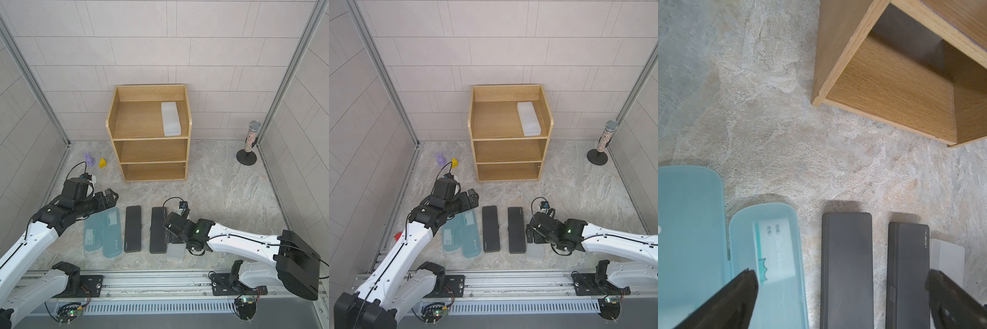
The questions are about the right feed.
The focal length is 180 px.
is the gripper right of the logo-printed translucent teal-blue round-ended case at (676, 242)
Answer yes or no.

Yes

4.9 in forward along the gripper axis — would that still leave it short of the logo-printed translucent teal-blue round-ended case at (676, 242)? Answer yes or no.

No

